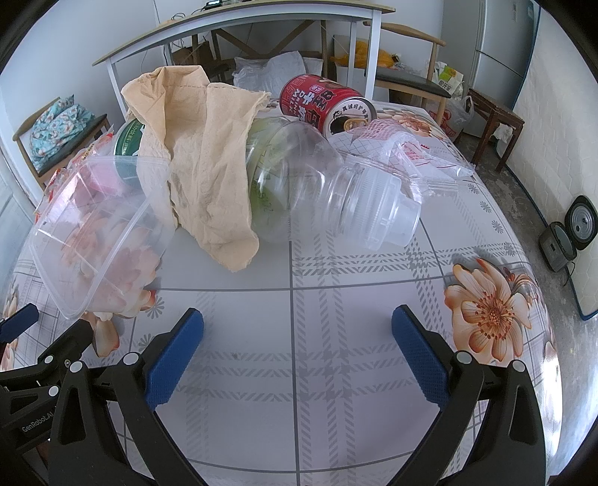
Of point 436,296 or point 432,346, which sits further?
point 436,296

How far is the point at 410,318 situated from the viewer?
8.5 centimetres

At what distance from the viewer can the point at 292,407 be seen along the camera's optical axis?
8.9cm

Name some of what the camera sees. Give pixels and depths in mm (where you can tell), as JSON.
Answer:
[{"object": "black appliance", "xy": [572, 232]}, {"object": "clear wrapper", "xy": [415, 149]}, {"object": "red can", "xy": [325, 104], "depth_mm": 170}, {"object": "stool", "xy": [493, 111]}, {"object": "bottle", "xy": [305, 174], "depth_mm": 99}]

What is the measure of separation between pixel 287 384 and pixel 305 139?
118mm

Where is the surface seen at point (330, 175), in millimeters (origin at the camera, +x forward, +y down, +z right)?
(99, -32, 15)

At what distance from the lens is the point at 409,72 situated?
1248 millimetres

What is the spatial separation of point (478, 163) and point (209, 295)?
5.264 feet

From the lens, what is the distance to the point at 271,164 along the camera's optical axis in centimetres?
9.7

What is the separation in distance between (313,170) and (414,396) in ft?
0.396

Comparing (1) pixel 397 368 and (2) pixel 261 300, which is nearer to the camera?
(1) pixel 397 368

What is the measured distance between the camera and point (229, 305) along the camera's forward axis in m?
0.121

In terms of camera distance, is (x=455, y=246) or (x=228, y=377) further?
(x=455, y=246)

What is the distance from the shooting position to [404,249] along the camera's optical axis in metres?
0.139

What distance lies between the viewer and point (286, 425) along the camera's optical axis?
0.084 metres

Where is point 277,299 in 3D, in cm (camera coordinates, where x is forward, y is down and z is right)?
(12.3, 2.9, -1.1)

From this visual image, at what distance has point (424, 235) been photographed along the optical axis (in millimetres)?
145
